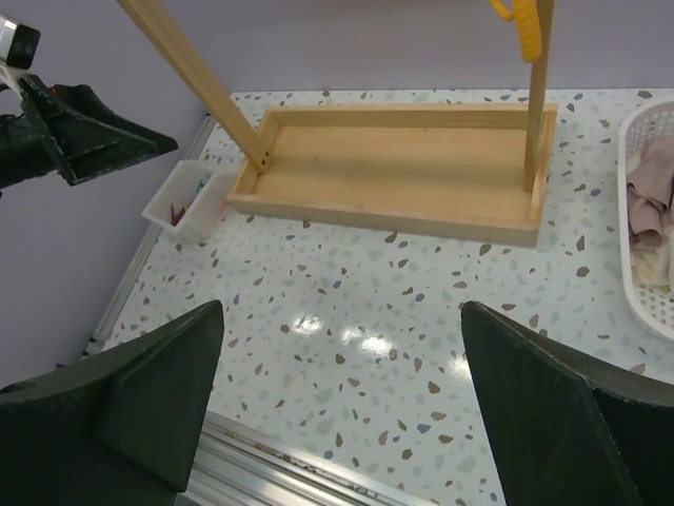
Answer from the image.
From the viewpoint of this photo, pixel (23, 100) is 15in away.
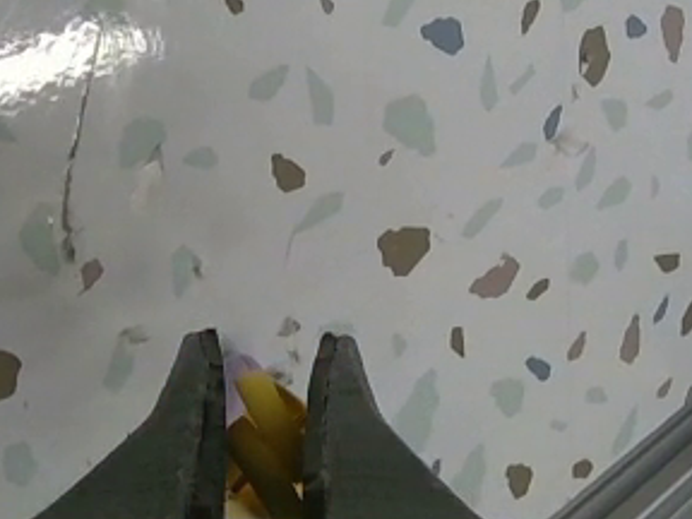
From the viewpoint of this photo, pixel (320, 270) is 9in away.
